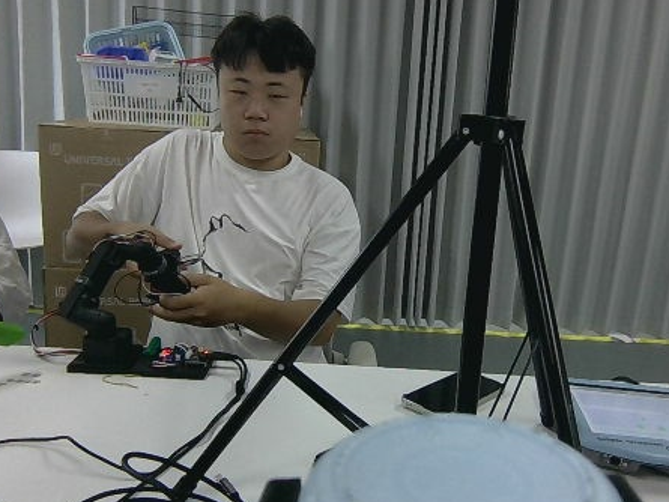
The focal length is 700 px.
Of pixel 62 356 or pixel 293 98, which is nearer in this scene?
pixel 62 356

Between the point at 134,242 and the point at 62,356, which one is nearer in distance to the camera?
the point at 62,356

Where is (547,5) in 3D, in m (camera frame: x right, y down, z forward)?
(0.977, -1.128, 3.149)

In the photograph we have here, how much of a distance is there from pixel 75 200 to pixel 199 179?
1123mm

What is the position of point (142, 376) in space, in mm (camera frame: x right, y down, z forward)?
(-278, 183, 1041)

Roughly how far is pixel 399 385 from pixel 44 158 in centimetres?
181.2

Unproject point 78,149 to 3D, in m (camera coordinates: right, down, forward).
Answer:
(-0.850, -0.339, 2.419)

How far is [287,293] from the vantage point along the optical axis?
4.952 ft

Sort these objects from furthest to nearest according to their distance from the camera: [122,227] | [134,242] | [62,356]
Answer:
[122,227] > [134,242] > [62,356]

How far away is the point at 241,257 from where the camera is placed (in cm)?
147.4

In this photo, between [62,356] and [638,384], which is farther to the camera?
[62,356]

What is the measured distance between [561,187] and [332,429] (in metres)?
2.695

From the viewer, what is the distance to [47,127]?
2.398m

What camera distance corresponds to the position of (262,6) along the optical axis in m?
3.188

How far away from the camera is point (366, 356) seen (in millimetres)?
1466

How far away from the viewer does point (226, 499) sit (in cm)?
73.0

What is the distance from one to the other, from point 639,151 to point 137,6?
238.5cm

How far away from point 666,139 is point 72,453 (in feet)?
10.300

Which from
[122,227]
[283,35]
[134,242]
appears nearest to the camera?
[134,242]

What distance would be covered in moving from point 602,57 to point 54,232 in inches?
96.53

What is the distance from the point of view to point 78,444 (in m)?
0.842

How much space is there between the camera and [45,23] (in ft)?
10.599

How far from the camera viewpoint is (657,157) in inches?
127.66
